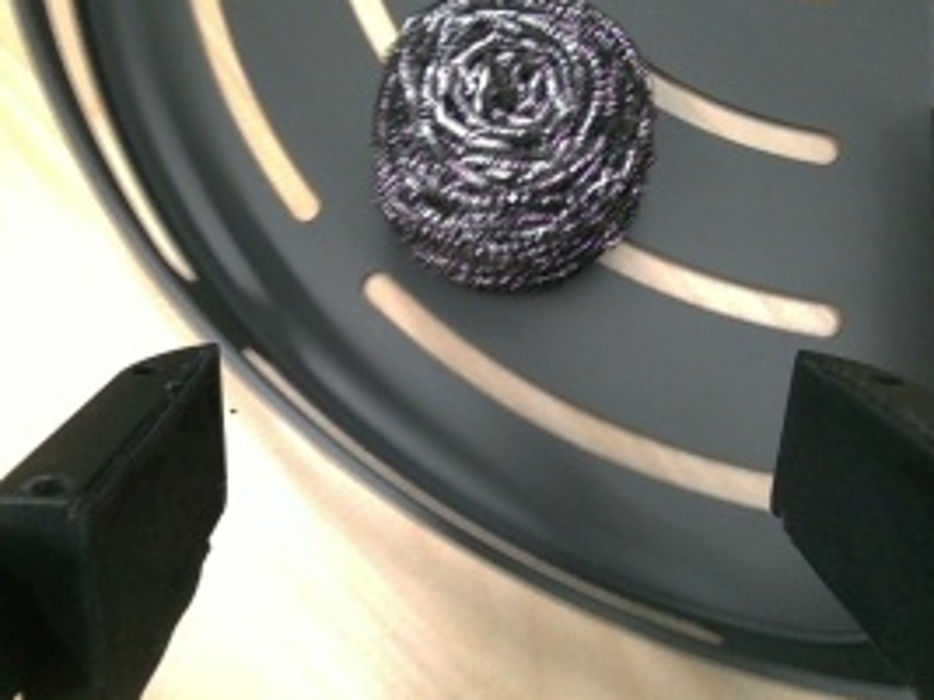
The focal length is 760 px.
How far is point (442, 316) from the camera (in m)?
0.180
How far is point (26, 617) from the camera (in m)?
0.066
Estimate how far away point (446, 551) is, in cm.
17.4
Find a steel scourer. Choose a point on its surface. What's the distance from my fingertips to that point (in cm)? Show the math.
Where the fingertips would meet: at (485, 390), depth ≈ 11.2 cm
Steel scourer: at (515, 131), depth ≈ 14.5 cm
Forward = object depth - fingertip depth = 14.5 - 11.2 = 3.3 cm
Right of the fingertips ≈ 0.9 cm
Down from the fingertips ≈ -4.7 cm
Straight-line distance = √(forward² + right² + down²) = √(3.3² + 0.9² + (-4.7)²) = 5.8 cm
